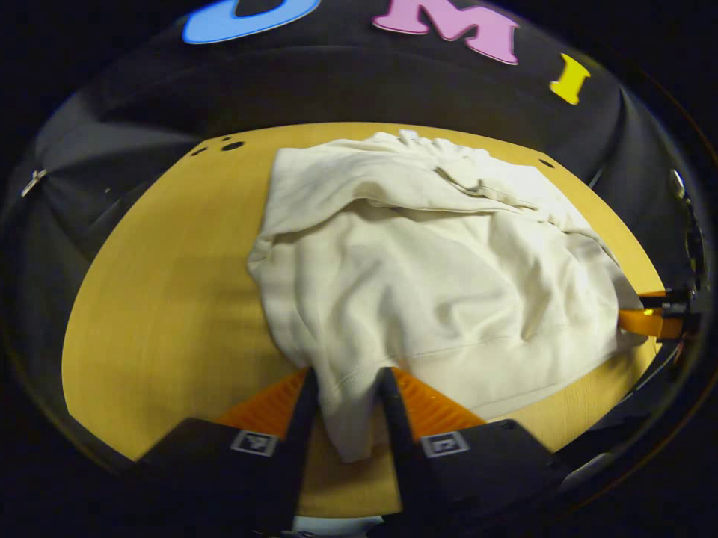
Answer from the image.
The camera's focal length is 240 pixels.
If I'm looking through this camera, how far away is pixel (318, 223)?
The depth is 0.207 m.
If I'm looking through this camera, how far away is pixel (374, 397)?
The depth is 0.122 m.
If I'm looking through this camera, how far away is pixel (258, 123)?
The depth is 0.461 m.
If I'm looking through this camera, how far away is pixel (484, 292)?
The depth is 0.169 m.
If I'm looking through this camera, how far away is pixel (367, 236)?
The depth is 0.205 m.
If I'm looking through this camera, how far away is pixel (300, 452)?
The depth is 0.060 m.
